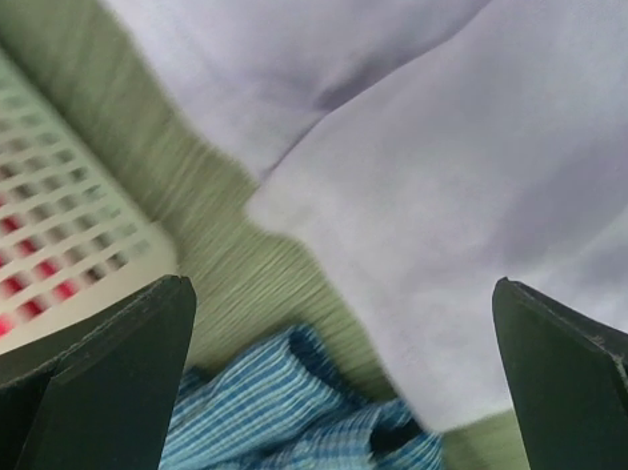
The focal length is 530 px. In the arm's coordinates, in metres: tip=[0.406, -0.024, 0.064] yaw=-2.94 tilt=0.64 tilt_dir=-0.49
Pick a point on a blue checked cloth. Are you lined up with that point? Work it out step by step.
Blue checked cloth: pixel (278, 456)
Spot straight below the gripper: (409, 223)
Error right in the picture ≈ -0.049 m
Error up in the picture ≈ -0.125 m
Picture right, in the arm's axes = (cos(yaw), sin(yaw)) = (cos(-2.94), sin(-2.94)) = (-0.980, -0.200)
Picture up, in the arm's axes = (-sin(yaw), cos(yaw)) = (0.200, -0.980)
Move = error right × picture right + error up × picture up = -0.049 × (-0.980, -0.200) + (-0.125) × (0.200, -0.980) = (0.023, 0.132) m
Goal = tip + move = (0.406, -0.024) + (0.023, 0.132) = (0.429, 0.108) m
Length of the move = √(0.023² + 0.132²) = 0.134 m
Lined up (within 0.02 m)? 0.134 ≥ 0.02, so no
